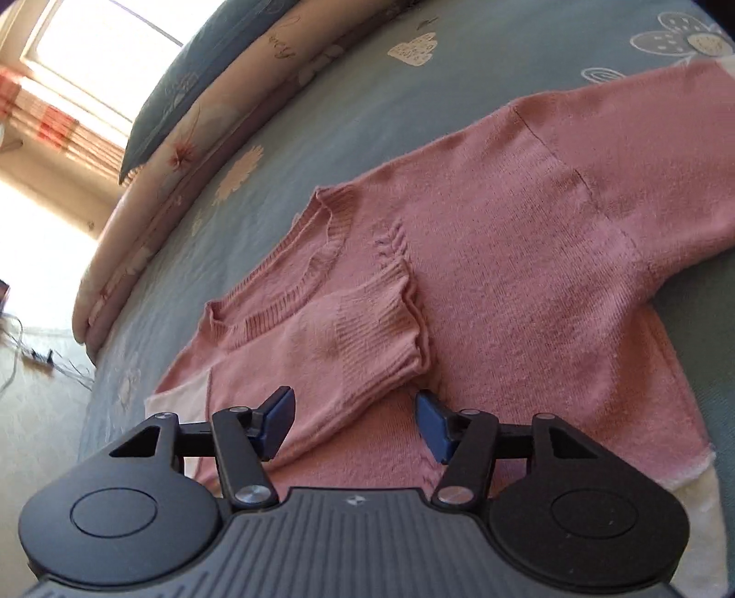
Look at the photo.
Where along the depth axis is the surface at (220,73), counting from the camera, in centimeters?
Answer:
Estimated at 57.8 cm.
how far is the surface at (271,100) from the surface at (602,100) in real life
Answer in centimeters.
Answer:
They're about 65.9 cm apart.
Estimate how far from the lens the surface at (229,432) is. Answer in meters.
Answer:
0.083 m, roughly.
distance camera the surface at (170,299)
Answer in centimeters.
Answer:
The surface at (170,299) sits about 53.0 cm away.
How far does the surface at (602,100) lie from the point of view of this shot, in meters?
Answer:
I'd estimate 0.142 m.
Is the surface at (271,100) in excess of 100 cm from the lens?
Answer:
no
